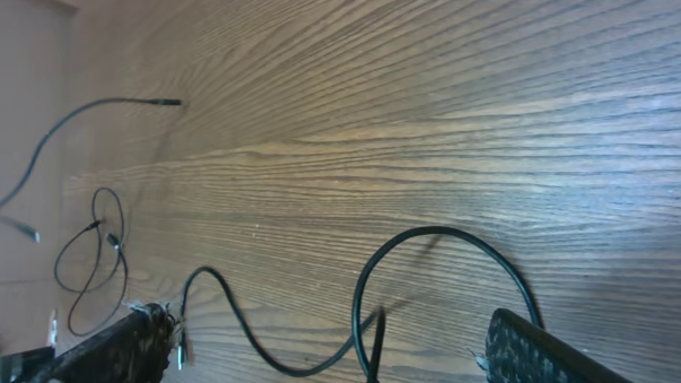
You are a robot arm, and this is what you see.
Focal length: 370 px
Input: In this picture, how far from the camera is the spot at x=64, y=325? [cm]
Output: 76.2 cm
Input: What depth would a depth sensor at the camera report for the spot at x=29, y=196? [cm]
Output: 77.9 cm
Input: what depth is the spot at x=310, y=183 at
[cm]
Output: 33.4 cm
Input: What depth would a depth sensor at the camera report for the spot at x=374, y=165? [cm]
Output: 29.1 cm
